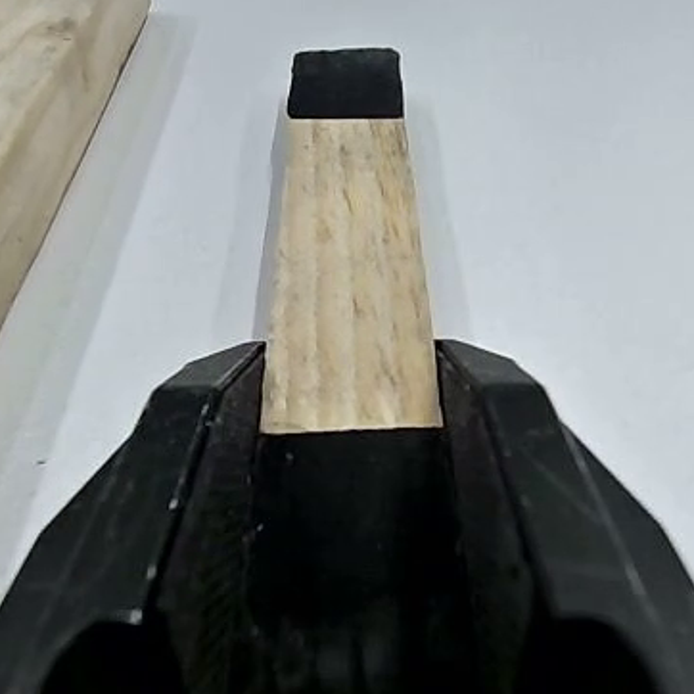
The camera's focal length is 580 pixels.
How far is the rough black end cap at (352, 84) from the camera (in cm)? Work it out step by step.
Real span: about 2.7 cm
Endpoints: (290, 84), (401, 84)
Apparent span = 401 - 290 = 111 px
Depth = focal length * real span / apparent span = 580 * 2.7 / 111 = 14.1 cm
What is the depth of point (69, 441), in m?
0.09
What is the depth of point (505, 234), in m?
0.12
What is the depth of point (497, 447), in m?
0.07
